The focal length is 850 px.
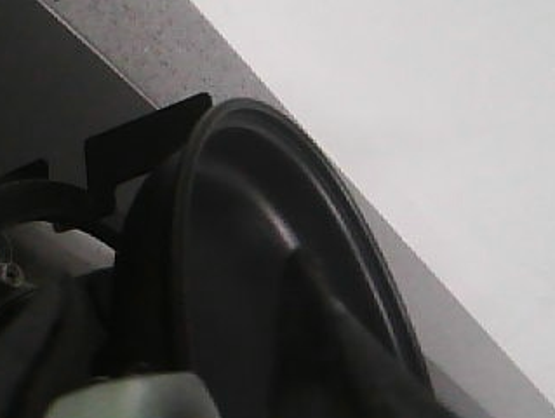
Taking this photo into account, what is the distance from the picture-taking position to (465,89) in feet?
1.751

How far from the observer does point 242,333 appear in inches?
9.40

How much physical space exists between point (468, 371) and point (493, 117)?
25.4 centimetres

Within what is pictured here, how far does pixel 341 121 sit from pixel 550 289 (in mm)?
321

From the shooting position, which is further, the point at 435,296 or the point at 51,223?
the point at 435,296

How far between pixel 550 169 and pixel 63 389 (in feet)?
1.826

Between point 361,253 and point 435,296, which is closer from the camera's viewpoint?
point 361,253

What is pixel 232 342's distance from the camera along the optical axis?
234 mm

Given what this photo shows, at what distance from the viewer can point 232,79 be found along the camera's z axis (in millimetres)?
472

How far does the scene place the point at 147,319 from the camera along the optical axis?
0.150 m

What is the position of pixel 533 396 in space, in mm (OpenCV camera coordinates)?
(263, 192, 932)

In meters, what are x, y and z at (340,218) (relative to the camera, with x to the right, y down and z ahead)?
(0.020, 0.003, 0.279)

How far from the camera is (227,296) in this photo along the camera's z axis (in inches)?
9.30

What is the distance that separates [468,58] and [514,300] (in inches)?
13.41

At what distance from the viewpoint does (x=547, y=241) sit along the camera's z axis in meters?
0.700

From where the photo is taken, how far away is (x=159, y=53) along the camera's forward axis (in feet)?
1.320

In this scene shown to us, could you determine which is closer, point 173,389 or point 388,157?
point 173,389

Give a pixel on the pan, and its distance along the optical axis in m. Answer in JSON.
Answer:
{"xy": [254, 227], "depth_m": 0.256}
